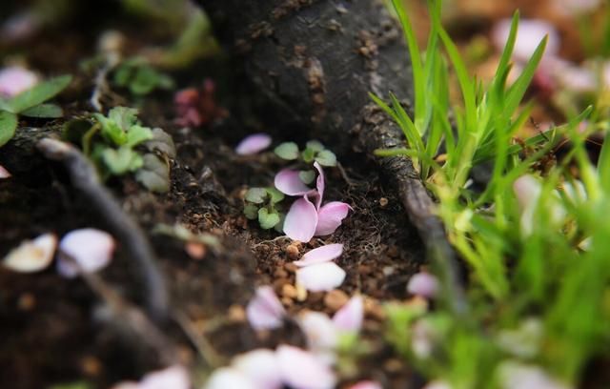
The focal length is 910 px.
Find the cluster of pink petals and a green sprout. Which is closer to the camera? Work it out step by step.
Cluster of pink petals: at (309, 211), depth ≈ 25.0 cm
Green sprout: at (125, 147), depth ≈ 22.5 cm
Comparison: 22.5 < 25.0
Closer: green sprout
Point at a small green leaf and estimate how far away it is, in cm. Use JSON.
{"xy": [38, 93], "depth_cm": 25.7}
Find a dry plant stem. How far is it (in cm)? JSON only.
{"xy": [114, 221], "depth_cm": 21.1}
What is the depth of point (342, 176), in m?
0.26
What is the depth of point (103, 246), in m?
0.21
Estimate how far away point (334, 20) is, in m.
0.27
